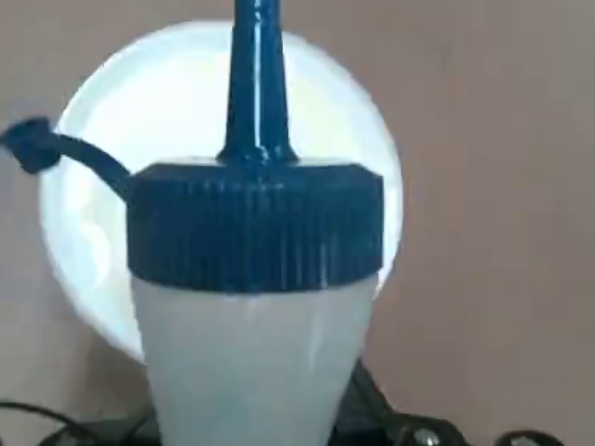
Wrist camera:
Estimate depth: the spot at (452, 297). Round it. It's roughly 13 in from the lens.
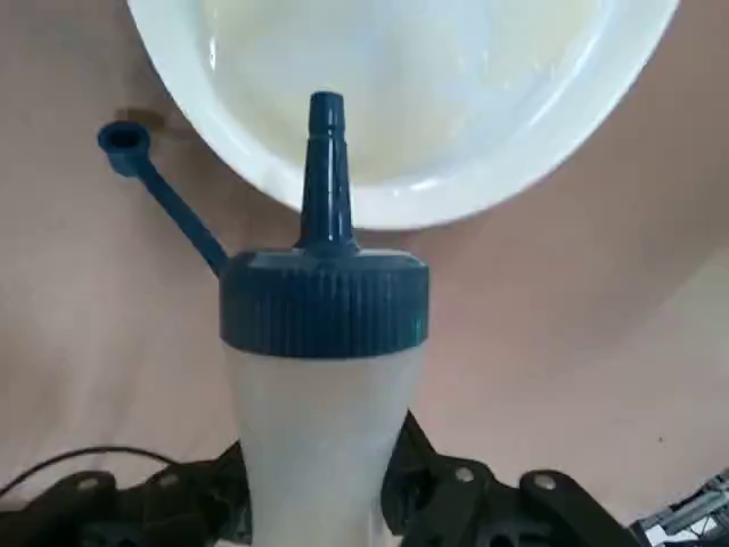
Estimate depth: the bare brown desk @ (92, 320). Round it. It's roughly 8 in from the lens.
